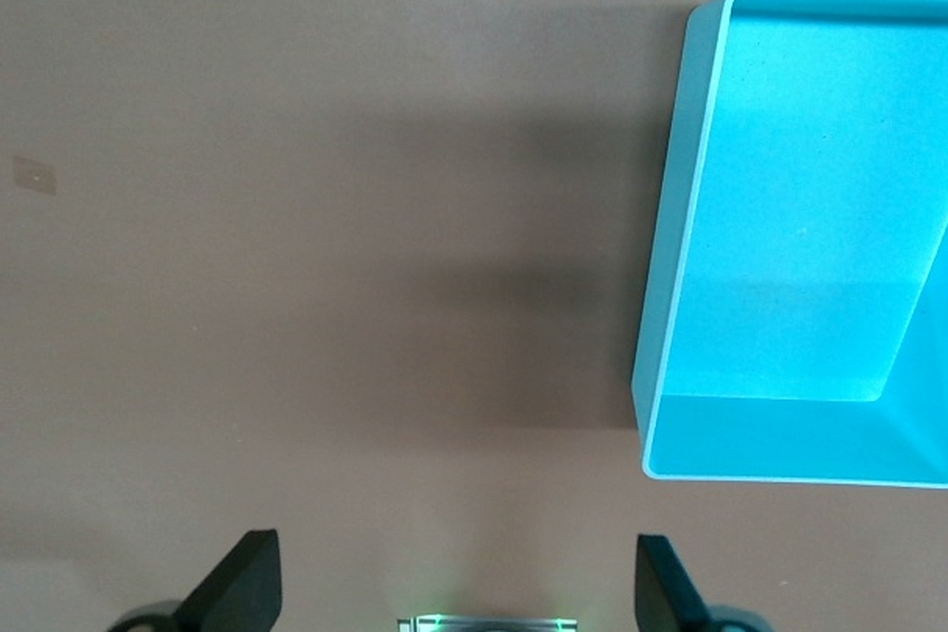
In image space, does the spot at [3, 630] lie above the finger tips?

no

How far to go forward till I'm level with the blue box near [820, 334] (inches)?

~13 in

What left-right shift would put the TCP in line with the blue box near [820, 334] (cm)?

right by 28 cm

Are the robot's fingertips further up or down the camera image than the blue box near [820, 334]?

down

